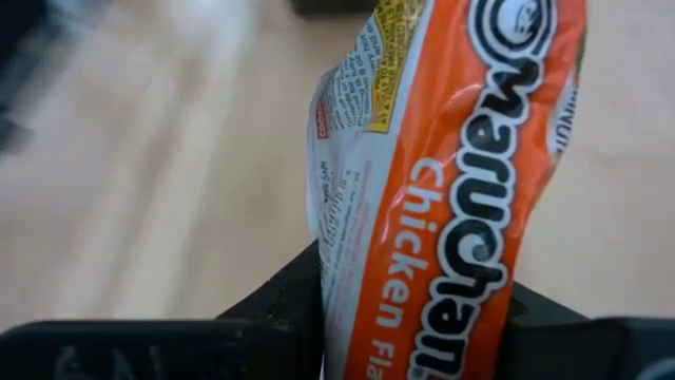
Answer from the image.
> distance from camera to the spot at pixel (152, 261)?
8.5 inches
> Which one's nearer, the spot at pixel (118, 43) or the spot at pixel (286, 260)?
The spot at pixel (286, 260)
> Tell me whether the spot at pixel (33, 169) is closer to the camera than the spot at pixel (577, 261).
No
> camera to the spot at pixel (44, 72) distance pls
14.2 inches
> If I'm looking through this camera, how far away is the spot at pixel (149, 304)?
7.9 inches
